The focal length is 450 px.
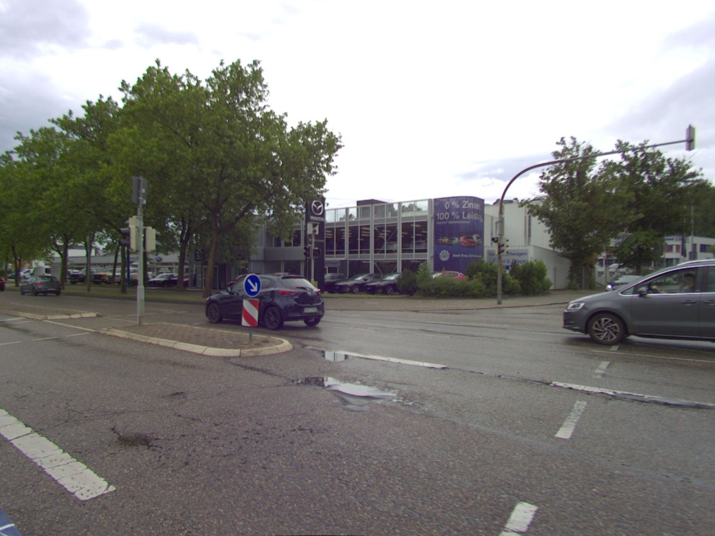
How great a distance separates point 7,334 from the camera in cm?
1028

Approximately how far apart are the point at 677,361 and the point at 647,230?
39303 mm

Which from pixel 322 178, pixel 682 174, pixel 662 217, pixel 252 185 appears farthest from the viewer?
pixel 662 217

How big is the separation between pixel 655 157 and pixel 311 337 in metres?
41.8

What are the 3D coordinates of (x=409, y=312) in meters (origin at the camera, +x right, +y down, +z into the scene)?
(2.14, 1.85, 19.01)

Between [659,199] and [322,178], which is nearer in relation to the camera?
[322,178]

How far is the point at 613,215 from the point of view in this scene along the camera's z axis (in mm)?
33962

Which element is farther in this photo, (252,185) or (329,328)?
(252,185)

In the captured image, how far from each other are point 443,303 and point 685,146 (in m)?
10.9

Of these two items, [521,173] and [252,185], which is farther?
[252,185]

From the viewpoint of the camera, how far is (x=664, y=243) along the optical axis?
4075cm

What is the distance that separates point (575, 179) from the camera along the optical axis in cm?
3476

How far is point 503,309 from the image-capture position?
1979 centimetres

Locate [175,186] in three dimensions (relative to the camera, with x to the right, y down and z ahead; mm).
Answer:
(-8279, -3573, 19650)

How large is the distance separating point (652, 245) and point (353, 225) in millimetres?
27552

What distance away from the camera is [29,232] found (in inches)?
1482

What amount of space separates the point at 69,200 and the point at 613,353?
26.2 meters

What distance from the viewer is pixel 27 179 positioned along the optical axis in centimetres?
2644

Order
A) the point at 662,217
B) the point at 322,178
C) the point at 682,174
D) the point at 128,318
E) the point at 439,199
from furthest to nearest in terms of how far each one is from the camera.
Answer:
the point at 662,217
the point at 682,174
the point at 439,199
the point at 322,178
the point at 128,318

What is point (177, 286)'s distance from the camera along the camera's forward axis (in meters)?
36.1

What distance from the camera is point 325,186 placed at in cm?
2520

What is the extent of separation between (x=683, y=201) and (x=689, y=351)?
41.5 meters

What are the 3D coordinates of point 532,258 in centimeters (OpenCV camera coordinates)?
(1264, -68, 3365)
